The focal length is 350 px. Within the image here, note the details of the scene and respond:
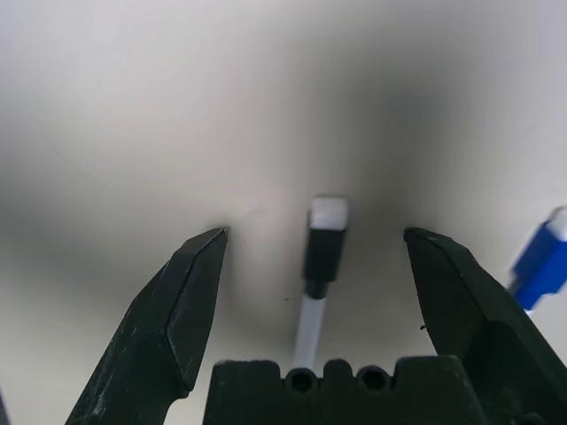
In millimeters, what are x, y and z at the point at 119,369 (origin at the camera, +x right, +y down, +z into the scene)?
(-30, 30, 65)

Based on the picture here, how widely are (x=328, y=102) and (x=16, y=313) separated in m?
0.168

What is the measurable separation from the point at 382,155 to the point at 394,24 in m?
0.036

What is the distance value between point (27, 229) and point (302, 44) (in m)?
0.121

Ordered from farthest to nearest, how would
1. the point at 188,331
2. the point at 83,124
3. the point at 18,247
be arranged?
1. the point at 18,247
2. the point at 83,124
3. the point at 188,331

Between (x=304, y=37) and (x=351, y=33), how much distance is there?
1.2 cm

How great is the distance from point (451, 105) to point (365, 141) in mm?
25

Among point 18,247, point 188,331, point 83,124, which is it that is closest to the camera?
point 188,331

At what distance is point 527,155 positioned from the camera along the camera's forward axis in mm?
105

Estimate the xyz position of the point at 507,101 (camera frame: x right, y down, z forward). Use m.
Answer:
(0.064, -0.030, 0.097)

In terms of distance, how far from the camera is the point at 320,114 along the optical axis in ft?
0.334

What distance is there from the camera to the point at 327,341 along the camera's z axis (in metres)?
0.158

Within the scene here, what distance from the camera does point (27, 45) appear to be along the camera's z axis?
95mm

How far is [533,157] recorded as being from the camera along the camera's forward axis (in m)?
0.105

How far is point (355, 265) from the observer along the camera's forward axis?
0.436 ft

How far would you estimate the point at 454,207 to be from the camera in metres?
0.116

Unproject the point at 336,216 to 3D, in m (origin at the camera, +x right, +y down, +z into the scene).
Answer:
(0.020, 0.002, 0.120)

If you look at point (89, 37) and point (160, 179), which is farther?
point (160, 179)

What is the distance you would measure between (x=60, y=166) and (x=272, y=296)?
0.090m

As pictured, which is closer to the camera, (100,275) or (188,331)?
(188,331)

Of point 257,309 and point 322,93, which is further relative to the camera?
point 257,309

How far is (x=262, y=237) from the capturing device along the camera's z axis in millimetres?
127

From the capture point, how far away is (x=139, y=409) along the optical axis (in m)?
0.068
